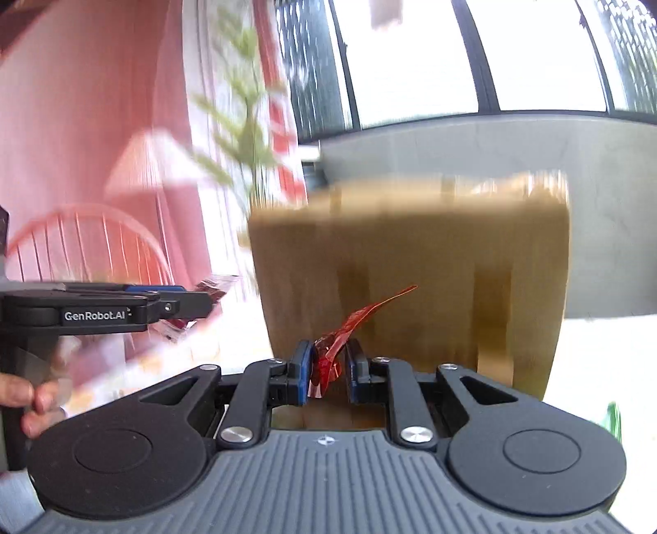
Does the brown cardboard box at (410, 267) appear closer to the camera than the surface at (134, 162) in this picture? yes
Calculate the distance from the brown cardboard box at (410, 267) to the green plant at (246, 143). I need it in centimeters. The distance is about 66.6cm.
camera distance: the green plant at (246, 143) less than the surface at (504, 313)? no
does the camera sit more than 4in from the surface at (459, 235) yes
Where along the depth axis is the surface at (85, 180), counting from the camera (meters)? Looks like 0.411m.
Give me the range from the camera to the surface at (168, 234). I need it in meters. I'd say 0.575m.
